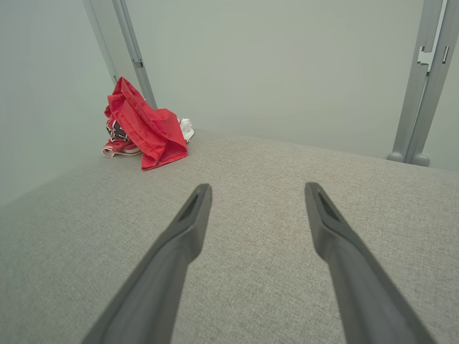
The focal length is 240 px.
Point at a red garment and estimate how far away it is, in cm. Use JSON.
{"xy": [150, 125], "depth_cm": 39.0}
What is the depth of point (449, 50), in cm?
44.2
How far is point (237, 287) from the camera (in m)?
0.198
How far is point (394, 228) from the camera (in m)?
0.231
